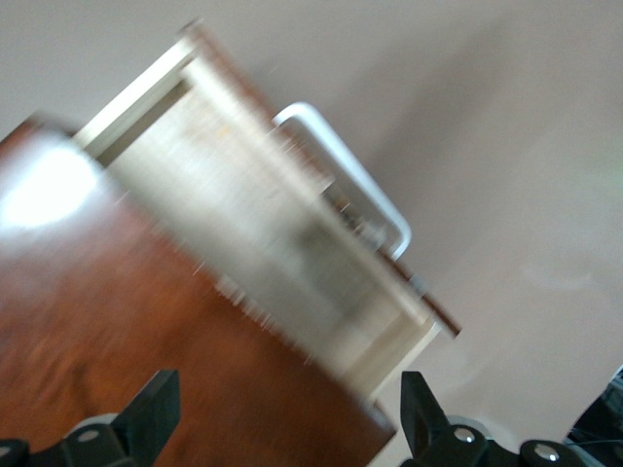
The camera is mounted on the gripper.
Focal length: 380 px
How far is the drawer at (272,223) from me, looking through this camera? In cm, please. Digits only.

35.1

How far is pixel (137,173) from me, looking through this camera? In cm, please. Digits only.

31.0

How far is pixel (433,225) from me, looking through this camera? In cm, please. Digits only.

53.0

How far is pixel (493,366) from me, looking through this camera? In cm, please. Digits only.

60.7

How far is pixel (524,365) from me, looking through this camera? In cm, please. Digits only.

62.5

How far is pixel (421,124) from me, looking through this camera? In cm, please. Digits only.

49.7

